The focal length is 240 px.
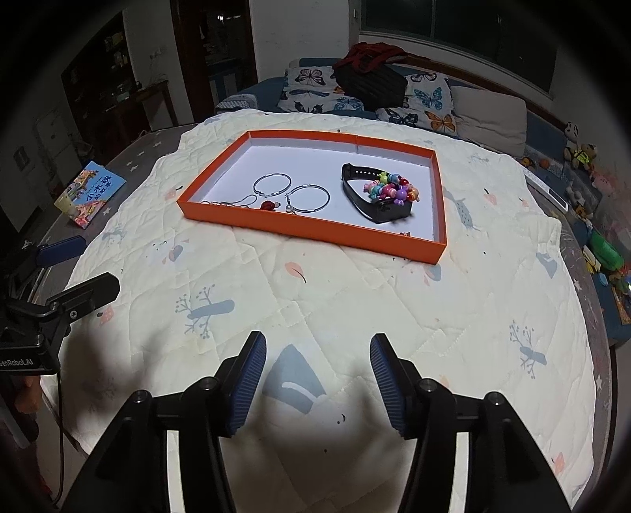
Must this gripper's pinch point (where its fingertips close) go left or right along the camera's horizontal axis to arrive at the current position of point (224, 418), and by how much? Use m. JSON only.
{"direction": "left", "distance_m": 0.030}

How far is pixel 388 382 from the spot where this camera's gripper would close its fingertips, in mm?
52

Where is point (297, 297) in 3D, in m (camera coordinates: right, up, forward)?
(-0.014, -0.020, 0.192)

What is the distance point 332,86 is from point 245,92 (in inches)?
23.08

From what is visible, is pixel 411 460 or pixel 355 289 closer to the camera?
pixel 411 460

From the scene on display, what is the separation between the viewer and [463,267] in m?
0.201

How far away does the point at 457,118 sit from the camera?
3.834ft

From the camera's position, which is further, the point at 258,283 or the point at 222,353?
the point at 258,283

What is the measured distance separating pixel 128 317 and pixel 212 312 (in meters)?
0.102

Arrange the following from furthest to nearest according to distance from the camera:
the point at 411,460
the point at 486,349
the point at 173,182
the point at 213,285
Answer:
1. the point at 173,182
2. the point at 213,285
3. the point at 486,349
4. the point at 411,460

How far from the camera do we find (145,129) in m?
2.038

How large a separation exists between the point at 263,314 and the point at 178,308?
0.264 feet

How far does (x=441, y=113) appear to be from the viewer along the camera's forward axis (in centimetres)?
116.3

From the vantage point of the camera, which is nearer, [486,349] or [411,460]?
[411,460]

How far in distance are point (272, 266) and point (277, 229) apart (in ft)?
0.133

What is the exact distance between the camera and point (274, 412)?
0.140 metres

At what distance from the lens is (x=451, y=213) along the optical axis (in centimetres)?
24.4

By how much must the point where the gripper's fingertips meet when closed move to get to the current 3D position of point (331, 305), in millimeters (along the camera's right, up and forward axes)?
(11, 11, 58)

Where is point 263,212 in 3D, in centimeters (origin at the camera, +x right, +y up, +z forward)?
(-4.8, 5.6, 21.7)

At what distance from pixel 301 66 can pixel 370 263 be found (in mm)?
1870

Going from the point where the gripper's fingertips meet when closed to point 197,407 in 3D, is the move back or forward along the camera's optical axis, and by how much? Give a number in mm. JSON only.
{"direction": "back", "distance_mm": 69}

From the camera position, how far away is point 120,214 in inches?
11.49

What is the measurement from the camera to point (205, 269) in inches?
8.39

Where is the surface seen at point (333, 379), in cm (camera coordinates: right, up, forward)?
(1.2, -7.2, 15.3)

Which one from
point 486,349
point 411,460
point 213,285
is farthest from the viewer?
point 213,285

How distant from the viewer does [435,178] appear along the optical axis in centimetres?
25.8

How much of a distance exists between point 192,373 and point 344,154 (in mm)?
325
